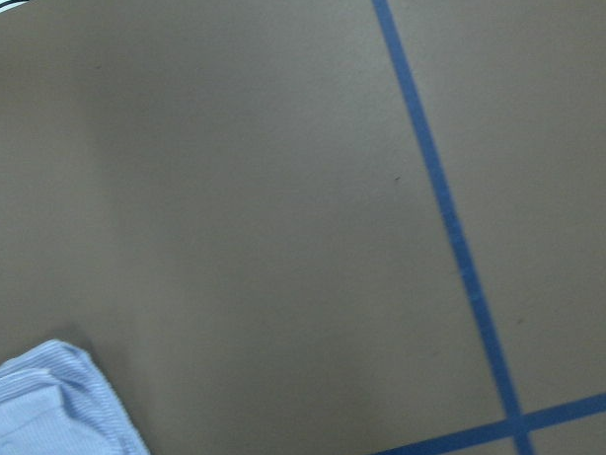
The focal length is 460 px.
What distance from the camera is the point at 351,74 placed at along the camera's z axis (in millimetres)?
321

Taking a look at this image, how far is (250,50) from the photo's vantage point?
1.100ft

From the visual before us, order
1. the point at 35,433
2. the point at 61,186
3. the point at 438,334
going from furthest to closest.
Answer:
the point at 61,186 > the point at 35,433 > the point at 438,334

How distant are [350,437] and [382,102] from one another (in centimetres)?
22.2

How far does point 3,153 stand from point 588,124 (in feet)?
1.381

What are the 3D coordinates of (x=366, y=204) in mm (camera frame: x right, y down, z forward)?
(43, -15, 306)

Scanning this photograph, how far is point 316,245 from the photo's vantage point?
30.7 cm

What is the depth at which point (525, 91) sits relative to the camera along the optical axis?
0.300 metres

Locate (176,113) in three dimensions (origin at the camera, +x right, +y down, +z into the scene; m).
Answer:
(-0.093, -0.084, 0.337)

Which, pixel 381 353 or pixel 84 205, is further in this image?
pixel 84 205

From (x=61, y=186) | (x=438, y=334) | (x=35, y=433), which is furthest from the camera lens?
(x=61, y=186)

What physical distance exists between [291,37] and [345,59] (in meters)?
0.044

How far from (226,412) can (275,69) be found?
0.238 metres

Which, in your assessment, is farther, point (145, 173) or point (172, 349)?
point (145, 173)

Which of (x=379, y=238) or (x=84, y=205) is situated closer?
(x=379, y=238)

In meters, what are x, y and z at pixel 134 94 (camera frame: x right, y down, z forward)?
(-0.127, -0.100, 0.345)

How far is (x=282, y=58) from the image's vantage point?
1.084 ft

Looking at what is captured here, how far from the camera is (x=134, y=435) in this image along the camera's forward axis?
0.296m

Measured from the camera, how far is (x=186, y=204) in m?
0.324

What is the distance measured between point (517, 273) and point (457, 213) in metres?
0.052

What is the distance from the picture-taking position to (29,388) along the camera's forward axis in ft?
1.033

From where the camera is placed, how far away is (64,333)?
0.322m

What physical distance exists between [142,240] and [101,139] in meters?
0.086
